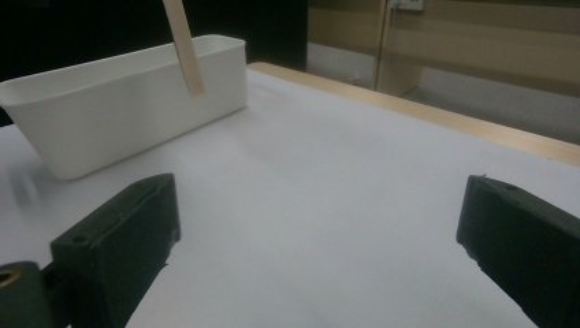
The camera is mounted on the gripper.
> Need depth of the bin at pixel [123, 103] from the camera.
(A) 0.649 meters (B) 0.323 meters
B
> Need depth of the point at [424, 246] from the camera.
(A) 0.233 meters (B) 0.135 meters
A
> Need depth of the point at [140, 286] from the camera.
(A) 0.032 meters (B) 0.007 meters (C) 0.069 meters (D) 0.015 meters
C
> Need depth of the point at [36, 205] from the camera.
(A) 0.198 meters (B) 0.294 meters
B
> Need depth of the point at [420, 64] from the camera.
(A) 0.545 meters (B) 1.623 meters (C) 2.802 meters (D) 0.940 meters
B
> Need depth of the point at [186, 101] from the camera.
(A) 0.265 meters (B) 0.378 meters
B
